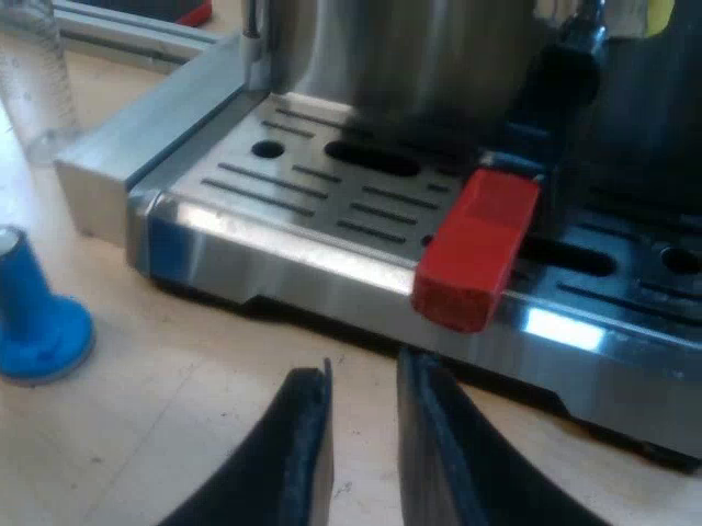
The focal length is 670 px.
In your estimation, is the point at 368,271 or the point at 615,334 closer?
the point at 615,334

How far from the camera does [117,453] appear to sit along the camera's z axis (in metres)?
0.300

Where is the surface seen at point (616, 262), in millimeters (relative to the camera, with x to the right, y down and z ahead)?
(118, -6, 311)

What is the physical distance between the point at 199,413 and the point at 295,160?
144 millimetres

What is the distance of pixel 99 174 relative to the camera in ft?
1.212

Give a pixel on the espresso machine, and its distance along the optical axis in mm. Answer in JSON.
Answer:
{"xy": [274, 236], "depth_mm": 326}

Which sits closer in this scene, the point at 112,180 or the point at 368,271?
the point at 368,271

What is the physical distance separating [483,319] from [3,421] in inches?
9.81

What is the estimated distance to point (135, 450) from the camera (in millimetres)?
301

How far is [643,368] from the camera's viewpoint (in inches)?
10.74

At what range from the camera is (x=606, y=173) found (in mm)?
360

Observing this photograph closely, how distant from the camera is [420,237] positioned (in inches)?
12.75

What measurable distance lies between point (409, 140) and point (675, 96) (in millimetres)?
137

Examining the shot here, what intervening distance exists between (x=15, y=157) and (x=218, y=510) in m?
0.468

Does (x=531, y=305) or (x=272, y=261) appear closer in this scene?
(x=531, y=305)

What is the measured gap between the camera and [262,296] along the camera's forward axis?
0.340 meters

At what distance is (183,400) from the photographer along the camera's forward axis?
32.1cm

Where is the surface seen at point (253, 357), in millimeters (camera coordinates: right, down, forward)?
(-54, 42, 341)
